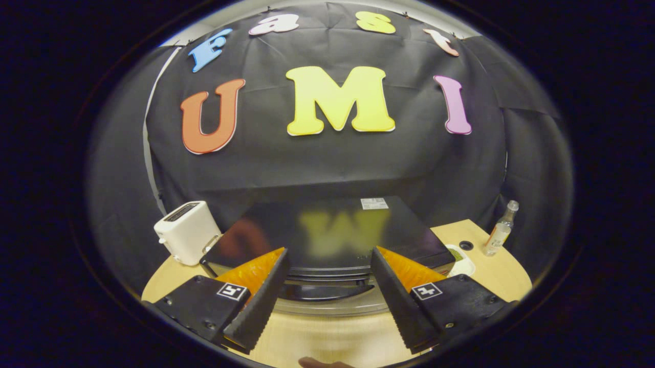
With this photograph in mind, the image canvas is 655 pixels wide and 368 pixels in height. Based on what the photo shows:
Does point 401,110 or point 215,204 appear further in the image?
point 215,204

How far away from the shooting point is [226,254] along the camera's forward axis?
0.181 m

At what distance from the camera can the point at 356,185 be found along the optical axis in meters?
0.535

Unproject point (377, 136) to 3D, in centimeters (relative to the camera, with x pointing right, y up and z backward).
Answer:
(14.6, 19.8, -49.0)

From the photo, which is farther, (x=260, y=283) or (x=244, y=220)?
(x=244, y=220)

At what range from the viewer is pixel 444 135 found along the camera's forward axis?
0.479 m

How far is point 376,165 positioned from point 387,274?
0.460 metres

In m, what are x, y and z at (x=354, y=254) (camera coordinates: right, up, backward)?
(0.027, -0.087, -0.185)

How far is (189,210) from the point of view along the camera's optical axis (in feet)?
1.245

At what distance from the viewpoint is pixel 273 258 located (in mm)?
125

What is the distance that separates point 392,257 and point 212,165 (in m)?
0.630

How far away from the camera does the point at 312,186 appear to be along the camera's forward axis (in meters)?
0.533

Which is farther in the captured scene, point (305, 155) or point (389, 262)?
point (305, 155)

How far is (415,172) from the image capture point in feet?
1.722

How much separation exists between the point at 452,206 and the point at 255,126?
83.1cm

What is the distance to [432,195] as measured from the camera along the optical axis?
0.558 metres

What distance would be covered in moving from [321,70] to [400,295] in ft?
2.105
